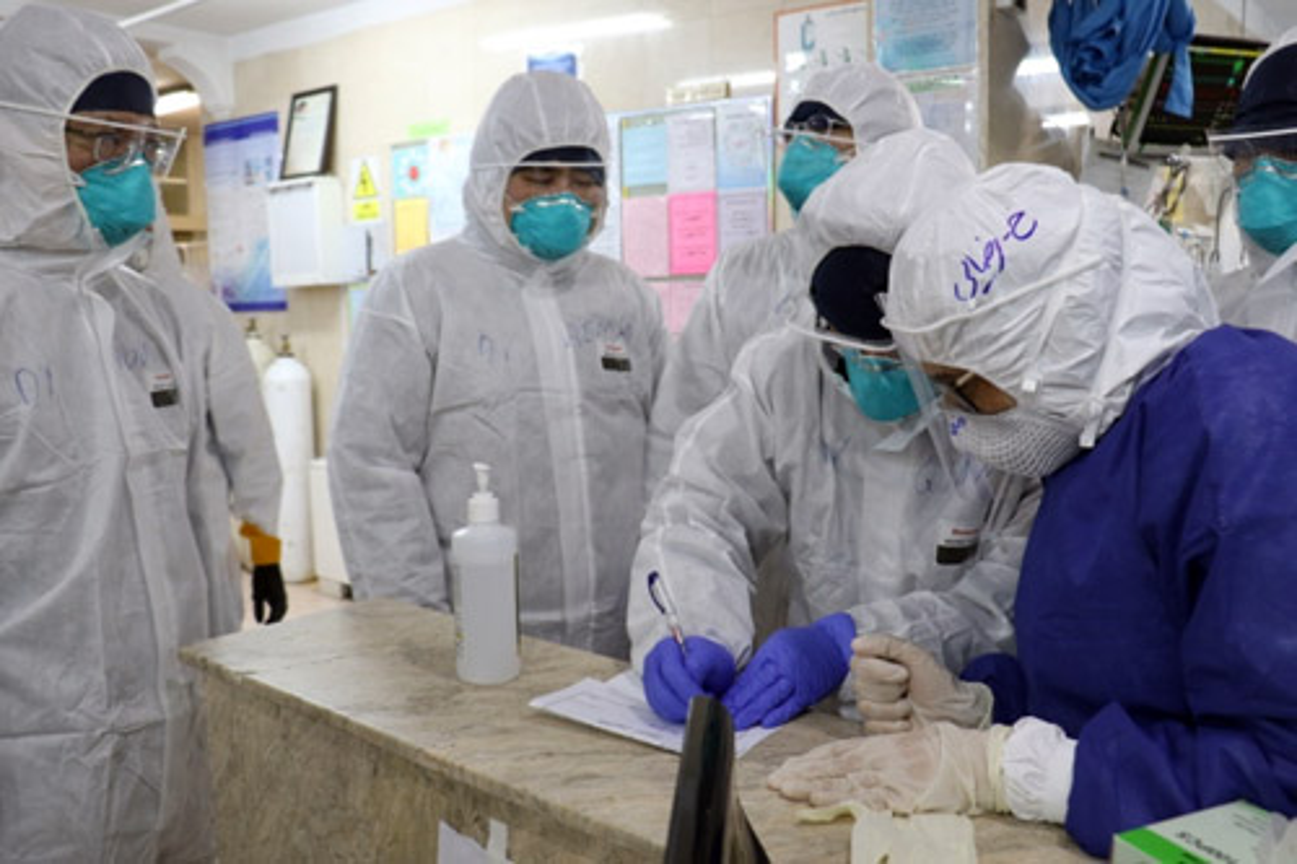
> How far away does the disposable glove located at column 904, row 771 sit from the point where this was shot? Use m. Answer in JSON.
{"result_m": 1.27}
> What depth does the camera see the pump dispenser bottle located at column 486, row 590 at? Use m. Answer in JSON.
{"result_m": 1.50}
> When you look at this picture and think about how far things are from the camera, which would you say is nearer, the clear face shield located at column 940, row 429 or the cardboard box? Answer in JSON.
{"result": "cardboard box"}
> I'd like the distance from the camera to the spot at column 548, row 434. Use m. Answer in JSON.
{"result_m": 2.30}
